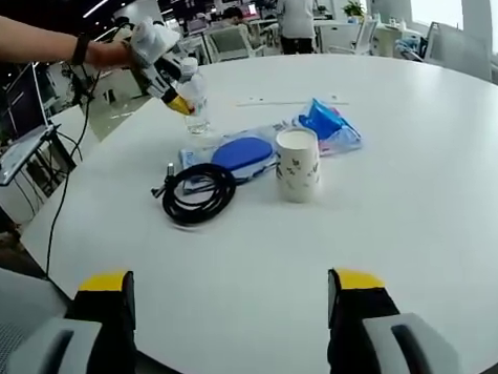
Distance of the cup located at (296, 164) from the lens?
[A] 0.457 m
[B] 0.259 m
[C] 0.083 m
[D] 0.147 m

[B] 0.259 m

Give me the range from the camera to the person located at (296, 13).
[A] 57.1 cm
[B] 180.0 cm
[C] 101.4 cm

[B] 180.0 cm

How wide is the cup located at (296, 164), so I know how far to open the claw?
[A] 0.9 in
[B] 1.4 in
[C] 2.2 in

[C] 2.2 in

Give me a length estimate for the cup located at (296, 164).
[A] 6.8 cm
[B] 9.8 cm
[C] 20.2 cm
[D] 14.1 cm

[B] 9.8 cm

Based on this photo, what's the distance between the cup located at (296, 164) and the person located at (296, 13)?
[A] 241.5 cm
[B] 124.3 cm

[A] 241.5 cm

